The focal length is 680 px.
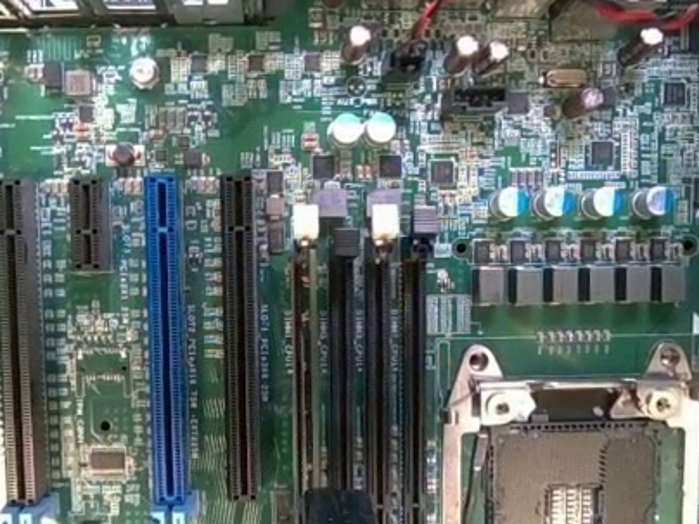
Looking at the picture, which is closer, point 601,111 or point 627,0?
point 627,0

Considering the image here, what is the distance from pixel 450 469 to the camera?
197 mm

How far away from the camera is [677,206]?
208mm

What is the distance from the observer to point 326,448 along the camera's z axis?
0.631ft

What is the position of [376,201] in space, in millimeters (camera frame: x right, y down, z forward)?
(7, -16, 191)

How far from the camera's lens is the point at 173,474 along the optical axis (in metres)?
0.18

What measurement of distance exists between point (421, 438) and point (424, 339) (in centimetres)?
2.8

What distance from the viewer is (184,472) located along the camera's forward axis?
183mm

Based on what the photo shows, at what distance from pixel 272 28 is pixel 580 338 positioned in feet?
0.41

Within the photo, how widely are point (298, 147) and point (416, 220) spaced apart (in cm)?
4.1

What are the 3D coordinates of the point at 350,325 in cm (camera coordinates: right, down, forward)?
(0.0, 1.8, 19.3)

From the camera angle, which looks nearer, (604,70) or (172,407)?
(172,407)

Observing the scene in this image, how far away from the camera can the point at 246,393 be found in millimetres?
183

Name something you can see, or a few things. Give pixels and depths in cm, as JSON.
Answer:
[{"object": "motherboard", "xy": [113, 400], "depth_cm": 18.8}, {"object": "open processor socket", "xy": [573, 493], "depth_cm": 20.1}]

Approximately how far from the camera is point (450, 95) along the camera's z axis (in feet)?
0.63

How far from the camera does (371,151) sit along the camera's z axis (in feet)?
0.65

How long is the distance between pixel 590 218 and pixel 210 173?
0.11m
